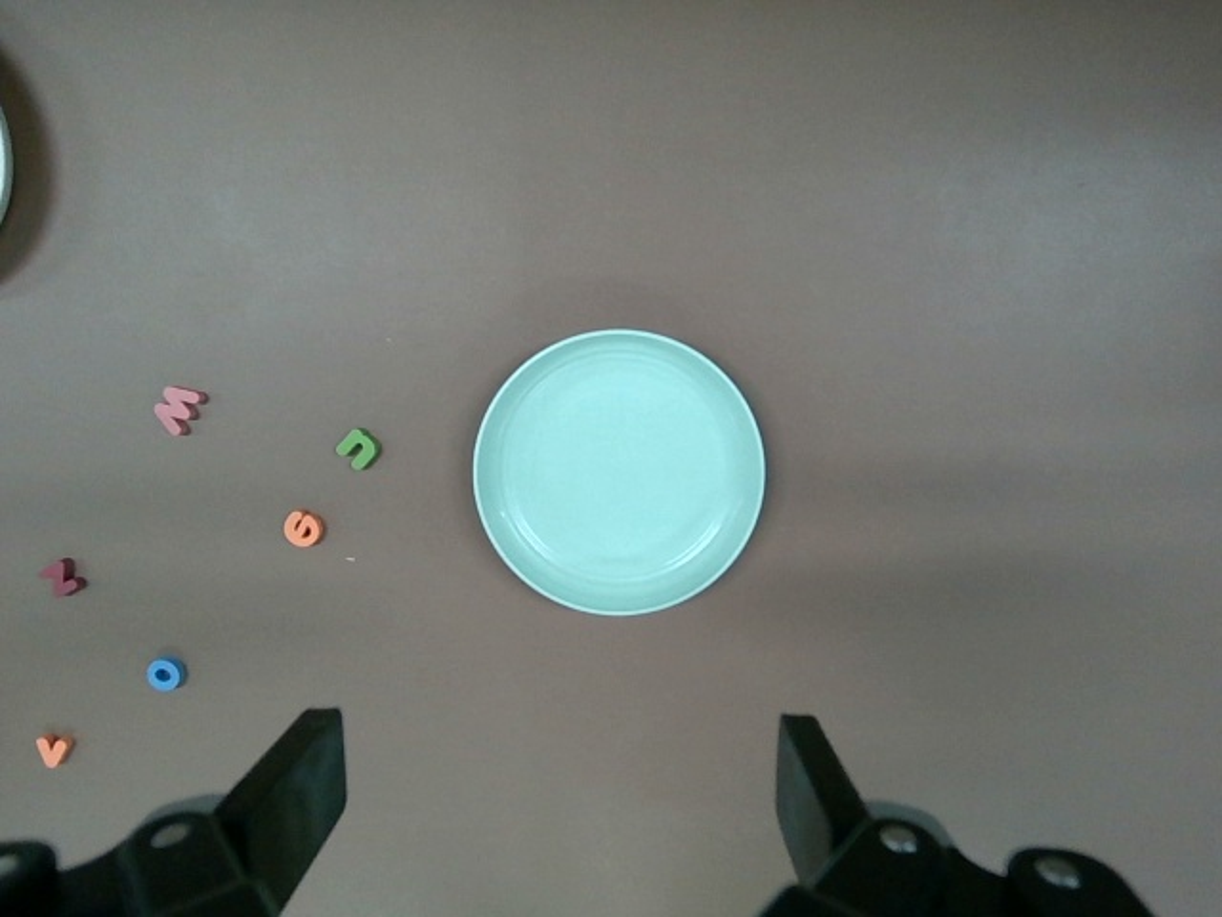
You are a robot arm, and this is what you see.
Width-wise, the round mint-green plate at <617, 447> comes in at 7.8 in.
